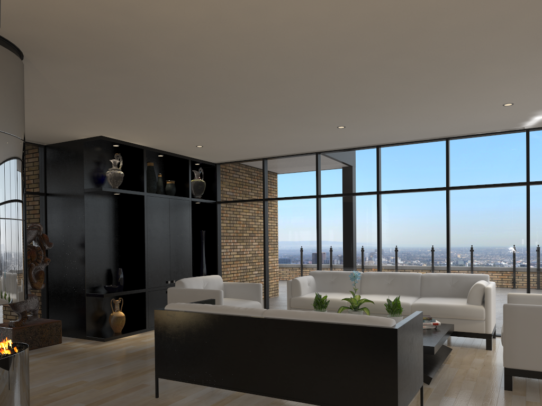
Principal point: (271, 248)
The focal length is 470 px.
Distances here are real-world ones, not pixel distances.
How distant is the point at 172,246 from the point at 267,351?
14.3 feet

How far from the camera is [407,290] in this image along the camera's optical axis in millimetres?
6487

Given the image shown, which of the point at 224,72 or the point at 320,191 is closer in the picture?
the point at 224,72

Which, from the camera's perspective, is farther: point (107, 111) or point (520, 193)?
point (520, 193)

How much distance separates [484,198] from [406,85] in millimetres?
2743

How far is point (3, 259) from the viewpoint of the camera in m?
3.20

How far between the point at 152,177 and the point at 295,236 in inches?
96.9

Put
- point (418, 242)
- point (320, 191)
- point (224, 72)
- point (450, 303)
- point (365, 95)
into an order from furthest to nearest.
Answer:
1. point (320, 191)
2. point (418, 242)
3. point (450, 303)
4. point (365, 95)
5. point (224, 72)

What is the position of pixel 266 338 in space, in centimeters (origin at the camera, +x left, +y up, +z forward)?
(3, -66, 340)

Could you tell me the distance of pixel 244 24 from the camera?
3062 mm

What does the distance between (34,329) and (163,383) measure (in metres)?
2.45

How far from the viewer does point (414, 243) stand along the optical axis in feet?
22.4

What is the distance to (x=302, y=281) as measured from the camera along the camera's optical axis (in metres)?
6.75

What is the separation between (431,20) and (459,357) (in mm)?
3609

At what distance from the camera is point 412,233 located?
682 centimetres

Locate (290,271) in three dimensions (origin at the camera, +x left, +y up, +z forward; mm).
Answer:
(-331, -405, 7791)

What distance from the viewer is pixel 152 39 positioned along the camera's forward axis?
3.28 metres

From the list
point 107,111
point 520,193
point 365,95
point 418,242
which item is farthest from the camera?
point 418,242

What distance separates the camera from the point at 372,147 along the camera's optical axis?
7.08 metres

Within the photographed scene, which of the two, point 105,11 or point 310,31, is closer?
point 105,11

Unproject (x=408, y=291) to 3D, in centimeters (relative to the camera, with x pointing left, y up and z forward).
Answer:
(-191, -61, 648)

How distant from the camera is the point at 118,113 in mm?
5127

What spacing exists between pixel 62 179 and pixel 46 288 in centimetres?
159
